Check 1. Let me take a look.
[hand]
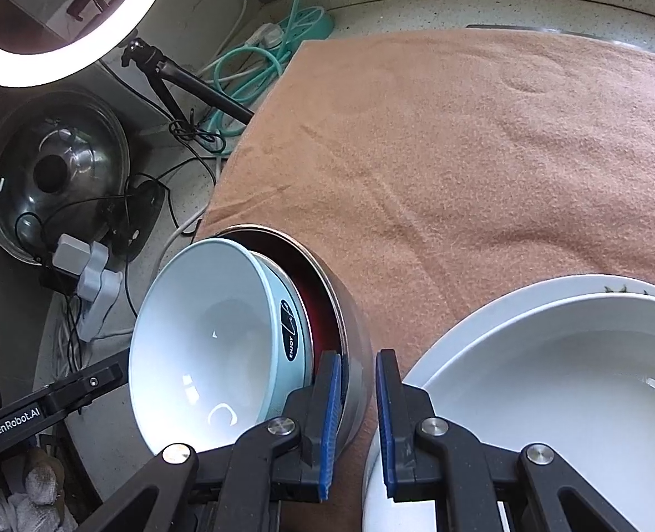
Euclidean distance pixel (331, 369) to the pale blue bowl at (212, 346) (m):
0.089
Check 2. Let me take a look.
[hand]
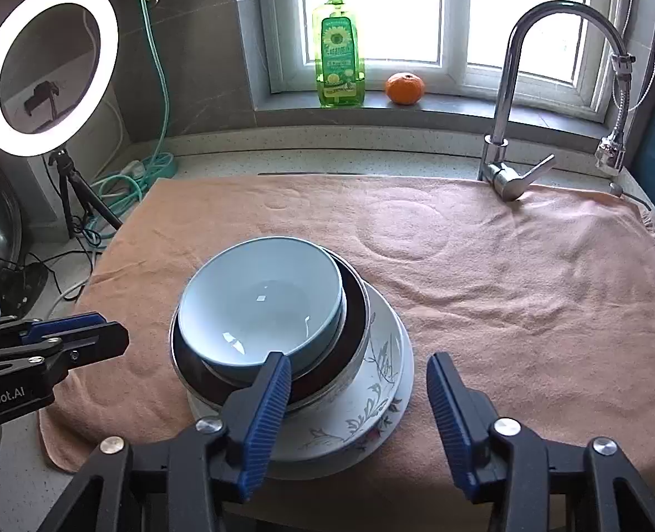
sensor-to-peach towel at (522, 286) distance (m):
0.343
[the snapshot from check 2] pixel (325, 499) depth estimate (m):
0.237
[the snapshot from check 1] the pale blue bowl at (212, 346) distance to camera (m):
0.169
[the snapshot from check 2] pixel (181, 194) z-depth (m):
0.533
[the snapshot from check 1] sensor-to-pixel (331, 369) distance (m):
0.105
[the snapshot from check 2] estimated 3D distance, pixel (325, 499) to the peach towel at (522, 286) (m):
0.303
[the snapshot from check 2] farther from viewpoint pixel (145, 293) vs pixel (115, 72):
pixel (115, 72)
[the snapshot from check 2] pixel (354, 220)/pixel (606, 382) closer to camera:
pixel (606, 382)
